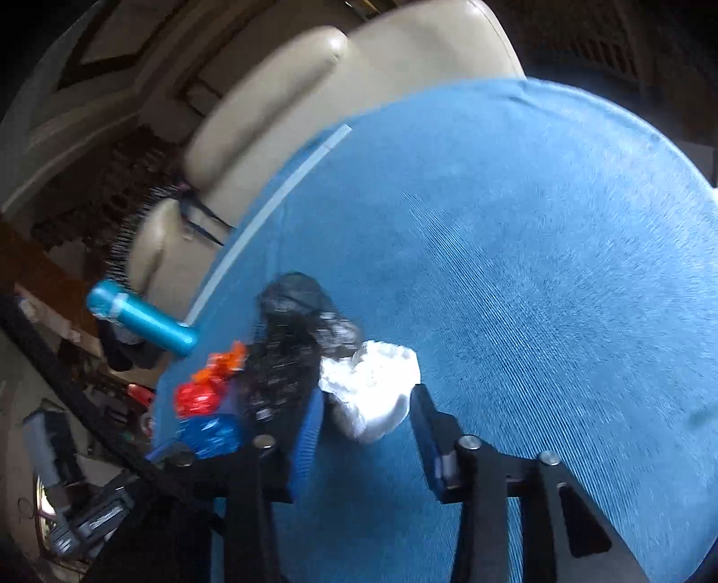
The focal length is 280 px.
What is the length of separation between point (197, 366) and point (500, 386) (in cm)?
46.4

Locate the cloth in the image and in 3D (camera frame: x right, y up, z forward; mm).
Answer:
(539, 269), at (111, 30, 147)

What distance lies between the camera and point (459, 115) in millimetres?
276

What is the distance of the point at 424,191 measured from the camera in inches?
9.76

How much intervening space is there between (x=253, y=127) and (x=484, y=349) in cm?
66.4

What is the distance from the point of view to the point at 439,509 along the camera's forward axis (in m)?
0.122

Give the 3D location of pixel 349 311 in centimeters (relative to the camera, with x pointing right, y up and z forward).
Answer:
(-1.2, 0.5, 23.7)

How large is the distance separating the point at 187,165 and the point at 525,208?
0.807 meters

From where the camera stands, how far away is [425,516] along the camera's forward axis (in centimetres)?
12.4

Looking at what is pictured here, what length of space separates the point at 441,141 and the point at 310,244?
8.23 inches

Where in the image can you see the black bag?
(287, 354)

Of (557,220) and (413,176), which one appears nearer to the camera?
(557,220)

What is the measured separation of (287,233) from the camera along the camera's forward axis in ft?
1.307

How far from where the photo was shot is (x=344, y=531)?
0.146m

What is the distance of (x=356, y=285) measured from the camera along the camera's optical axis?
24.5 centimetres

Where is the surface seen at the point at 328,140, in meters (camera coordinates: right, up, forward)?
(-0.078, 0.391, 0.517)

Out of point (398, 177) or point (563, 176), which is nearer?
point (563, 176)

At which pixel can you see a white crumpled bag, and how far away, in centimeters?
[373, 390], 13.2 centimeters

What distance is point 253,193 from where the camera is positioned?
2.163ft

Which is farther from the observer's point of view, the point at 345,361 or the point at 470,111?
the point at 470,111
